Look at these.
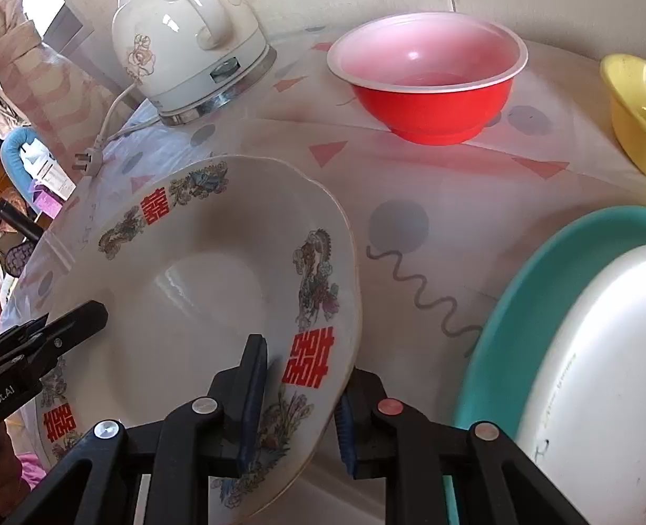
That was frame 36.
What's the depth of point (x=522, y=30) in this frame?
Around 19.4 centimetres
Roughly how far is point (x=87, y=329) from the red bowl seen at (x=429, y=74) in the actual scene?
Around 26.6 centimetres
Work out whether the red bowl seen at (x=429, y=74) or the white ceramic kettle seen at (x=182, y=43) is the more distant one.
The white ceramic kettle
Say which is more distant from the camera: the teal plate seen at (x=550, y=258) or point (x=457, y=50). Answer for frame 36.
Point (x=457, y=50)
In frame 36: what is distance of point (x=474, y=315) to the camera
Around 11.8 centimetres
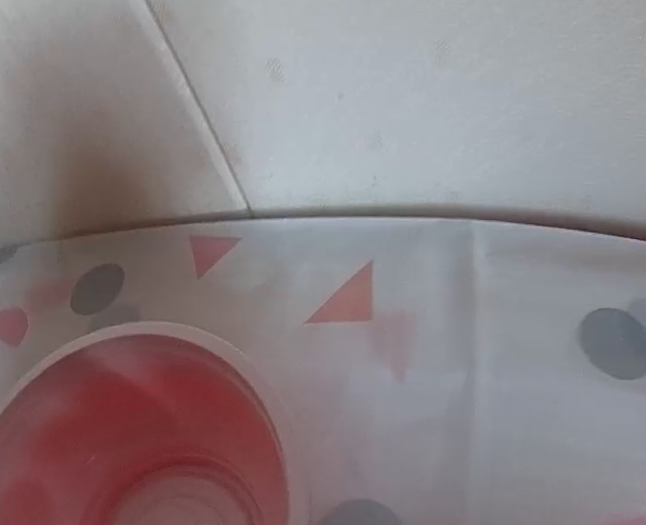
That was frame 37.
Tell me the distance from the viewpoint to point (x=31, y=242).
Around 23.0 centimetres
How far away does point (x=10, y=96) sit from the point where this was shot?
Around 16.3 centimetres
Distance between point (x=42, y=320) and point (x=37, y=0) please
Around 14.2 centimetres
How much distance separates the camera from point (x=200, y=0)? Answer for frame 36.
Around 16.1 centimetres
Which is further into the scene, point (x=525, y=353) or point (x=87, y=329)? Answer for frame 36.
Point (x=87, y=329)
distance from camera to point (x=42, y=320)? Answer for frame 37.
Around 20.4 centimetres
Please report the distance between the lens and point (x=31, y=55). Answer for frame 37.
Around 15.1 centimetres
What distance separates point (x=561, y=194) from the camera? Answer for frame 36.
Around 12.5 centimetres
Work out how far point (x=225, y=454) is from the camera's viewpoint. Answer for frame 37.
Around 14.6 centimetres
